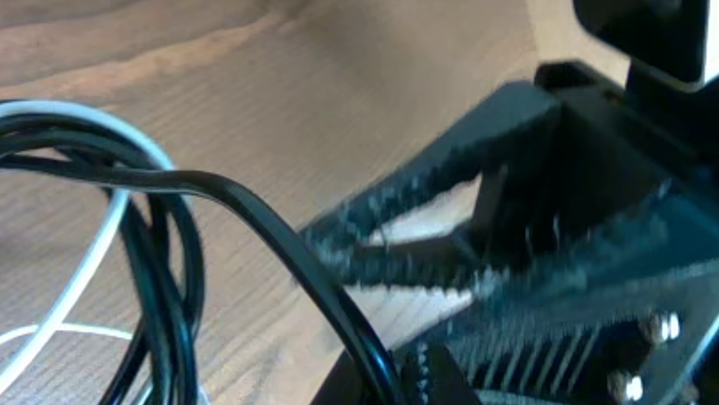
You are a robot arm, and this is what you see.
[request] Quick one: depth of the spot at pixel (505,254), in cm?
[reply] 17.2cm
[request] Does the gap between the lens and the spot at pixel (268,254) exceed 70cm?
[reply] no
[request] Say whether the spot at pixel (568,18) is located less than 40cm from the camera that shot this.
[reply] no
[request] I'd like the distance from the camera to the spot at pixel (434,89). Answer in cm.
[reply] 57.5cm
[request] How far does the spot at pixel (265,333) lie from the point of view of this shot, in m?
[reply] 0.384m
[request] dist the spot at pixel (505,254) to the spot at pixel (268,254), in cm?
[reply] 24.3cm
